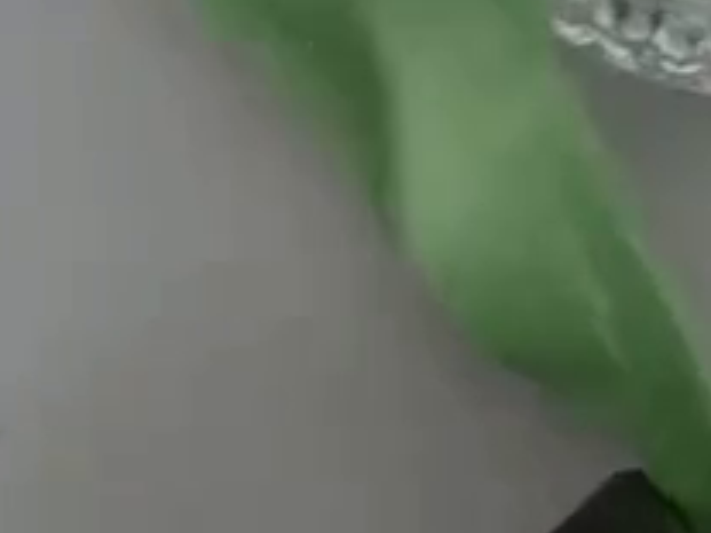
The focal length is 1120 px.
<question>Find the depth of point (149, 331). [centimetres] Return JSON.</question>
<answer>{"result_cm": 11.3}</answer>
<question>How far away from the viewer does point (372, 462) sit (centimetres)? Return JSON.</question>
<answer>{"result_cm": 10.9}</answer>
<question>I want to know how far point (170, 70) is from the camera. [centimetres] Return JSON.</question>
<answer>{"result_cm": 11.2}</answer>
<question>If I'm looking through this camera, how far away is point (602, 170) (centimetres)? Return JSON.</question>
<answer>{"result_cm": 10.1}</answer>
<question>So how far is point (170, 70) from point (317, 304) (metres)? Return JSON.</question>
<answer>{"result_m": 0.025}</answer>
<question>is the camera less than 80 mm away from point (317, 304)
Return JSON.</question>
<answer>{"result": false}</answer>
